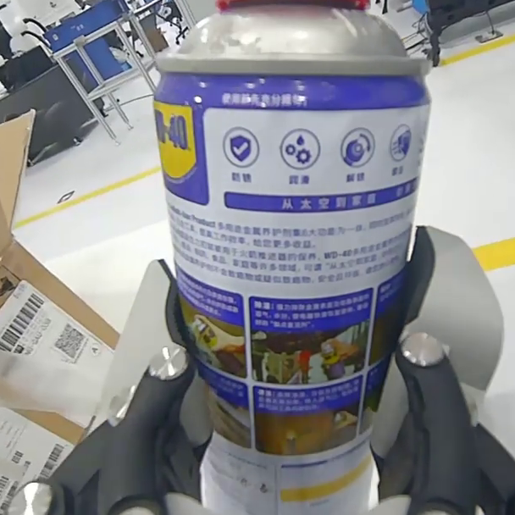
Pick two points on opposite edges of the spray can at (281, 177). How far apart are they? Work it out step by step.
Real span ≈ 5.3 cm
Edges: (162, 166), (416, 191)
Apparent span = √((416 − 162)² + (191 − 166)²) = 255 px
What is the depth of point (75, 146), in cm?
389.3
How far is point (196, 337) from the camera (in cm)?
9.8
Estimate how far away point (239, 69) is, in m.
0.069
